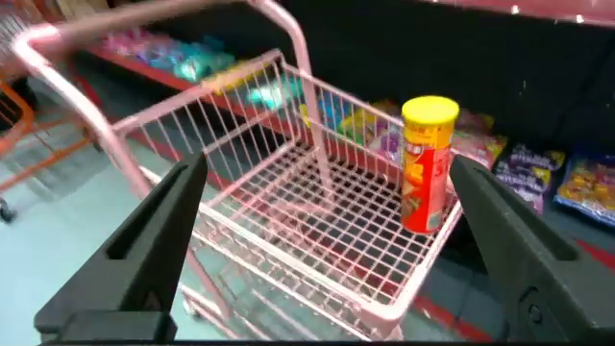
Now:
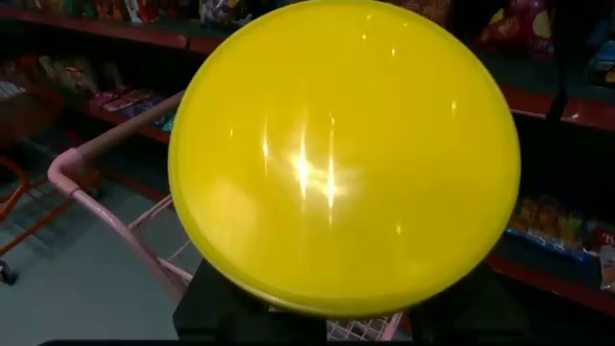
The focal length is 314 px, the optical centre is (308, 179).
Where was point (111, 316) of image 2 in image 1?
hidden
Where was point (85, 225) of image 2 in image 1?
[90, 172]
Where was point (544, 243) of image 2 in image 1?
[600, 216]
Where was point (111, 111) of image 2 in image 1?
[123, 52]
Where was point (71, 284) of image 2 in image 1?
[68, 229]
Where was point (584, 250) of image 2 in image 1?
out of view
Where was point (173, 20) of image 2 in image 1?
out of view
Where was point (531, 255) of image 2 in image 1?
[584, 229]
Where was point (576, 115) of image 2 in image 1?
out of view
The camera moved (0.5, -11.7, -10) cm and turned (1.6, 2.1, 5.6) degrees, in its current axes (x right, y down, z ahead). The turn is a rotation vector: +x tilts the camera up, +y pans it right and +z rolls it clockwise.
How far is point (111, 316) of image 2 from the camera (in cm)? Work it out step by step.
Match in image 1: hidden, so can't triangulate
Depth ≈ 126.9 cm
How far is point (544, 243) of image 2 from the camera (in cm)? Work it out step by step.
Match in image 1: (600, 216)
Lens distortion: small
Without the rotation = (600, 216) rotated by (-1.6, -2.1, -5.6) degrees = (582, 196)
Disparity in y = 196 - 243 = -47 px
Pixels from centre = 196 - 179 = 17 px
Depth = (focal length * move down - pixels from centre * move ahead) / disparity = (314 * (-11.7) - 17 * (-10)) / (-47) = (-3673.8 - (-170)) / (-47) = -3503.8 / (-47) = 74.5 cm
